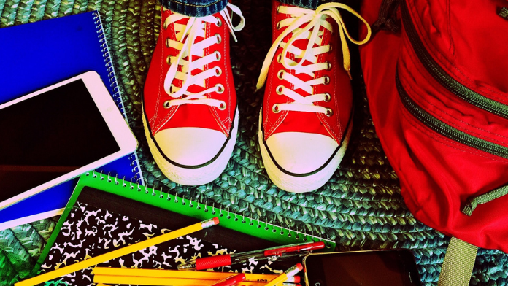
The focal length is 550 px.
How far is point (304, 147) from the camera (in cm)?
53.7
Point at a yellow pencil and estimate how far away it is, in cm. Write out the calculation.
Location: (181, 274)
Edges: (93, 270), (299, 280)
Size in the image = sqrt((299 - 93)^2 + (280 - 270)^2) = 206 px
Actual size: about 19.4 cm
Distance from the camera = focal length * actual size / size in the image = 550 * 19.4 / 206 = 51.8 cm
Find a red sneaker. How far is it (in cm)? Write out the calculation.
Location: (192, 97)
Edges: (189, 184), (195, 17)
Size in the image = sqrt((195 - 189)^2 + (184 - 17)^2) = 167 px
Actual size: about 16.9 cm
Distance from the camera = focal length * actual size / size in the image = 550 * 16.9 / 167 = 55.7 cm
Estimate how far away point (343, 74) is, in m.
0.581
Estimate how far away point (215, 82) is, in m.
0.561
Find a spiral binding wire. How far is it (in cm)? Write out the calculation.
Location: (214, 210)
Edges: (87, 173), (331, 245)
Size in the image = sqrt((331 - 87)^2 + (245 - 173)^2) = 254 px
Actual size: about 25.4 cm
Distance from the camera = focal length * actual size / size in the image = 550 * 25.4 / 254 = 55.0 cm
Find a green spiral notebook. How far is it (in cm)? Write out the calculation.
Location: (149, 211)
Edges: (58, 222), (333, 242)
Size in the image = sqrt((333 - 58)^2 + (242 - 222)^2) = 276 px
Actual size: about 27.3 cm
Distance from the camera = focal length * actual size / size in the image = 550 * 27.3 / 276 = 54.4 cm
